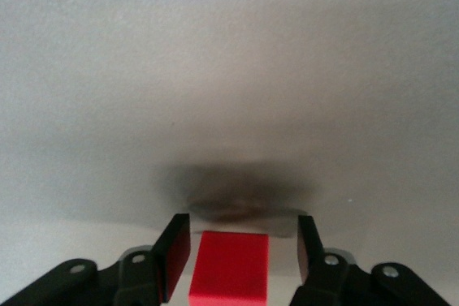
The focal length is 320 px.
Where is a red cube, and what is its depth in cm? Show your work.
Location: (231, 271)
Endpoints: (192, 273), (268, 273)
Apparent size = 268 − 192 = 76 px
Physical size ≈ 3.3 cm
Distance = focal length × physical size ÷ apparent size = 320 × 3.3 ÷ 76 = 13.9 cm
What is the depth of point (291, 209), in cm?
15.1
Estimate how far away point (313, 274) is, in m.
0.104
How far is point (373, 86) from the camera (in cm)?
11.4
